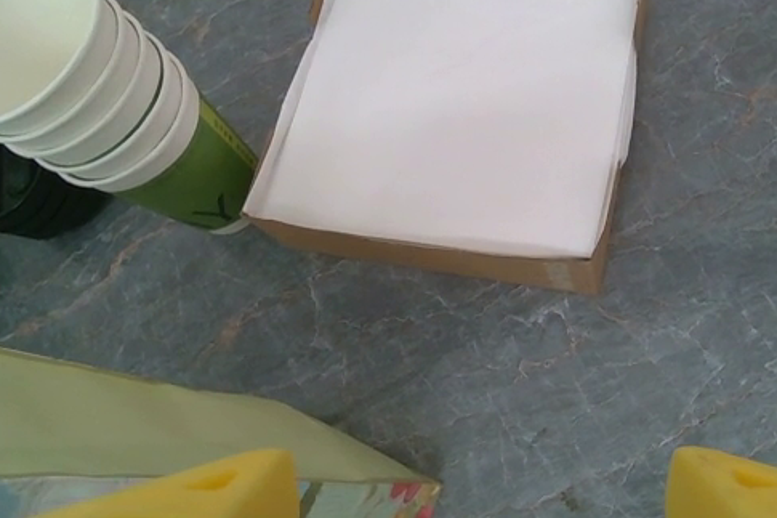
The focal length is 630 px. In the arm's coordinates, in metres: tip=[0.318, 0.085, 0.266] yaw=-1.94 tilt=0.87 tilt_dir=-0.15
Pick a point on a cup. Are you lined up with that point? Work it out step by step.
Cup: pixel (36, 24)
Going straight down, the gripper lands at: (605, 491)
Offset right in the image: about -0.249 m
Offset up in the image: about 0.214 m
Image right, in the arm's axes = (cos(yaw), sin(yaw)) = (cos(-1.94), sin(-1.94)) = (-0.361, -0.933)
Image up, in the arm's axes = (-sin(yaw), cos(yaw)) = (0.933, -0.361)
Move = offset right * image right + offset up * image up = -0.249 * (-0.361, -0.933) + 0.214 * (0.933, -0.361) = (0.290, 0.155) m
Goal = tip + move = (0.318, 0.085) + (0.290, 0.155) = (0.608, 0.240) m
Distance to move = sqrt(0.290^2 + 0.155^2) = 0.329 m
Lined up (within 0.02 m)? 0.329 >= 0.02, so no
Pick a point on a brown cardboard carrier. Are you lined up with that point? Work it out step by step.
Brown cardboard carrier: pixel (580, 276)
Going straight down, the gripper lands at: (605, 491)
Offset right in the image: about -0.002 m
Offset up in the image: about 0.105 m
Image right, in the arm's axes = (cos(yaw), sin(yaw)) = (cos(-1.94), sin(-1.94)) = (-0.361, -0.933)
Image up, in the arm's axes = (-sin(yaw), cos(yaw)) = (0.933, -0.361)
Move = offset right * image right + offset up * image up = -0.002 * (-0.361, -0.933) + 0.105 * (0.933, -0.361) = (0.099, -0.036) m
Goal = tip + move = (0.318, 0.085) + (0.099, -0.036) = (0.417, 0.049) m
Distance to move = sqrt(0.099^2 + (-0.036)^2) = 0.105 m
Lined up (within 0.02 m)? 0.105 >= 0.02, so no
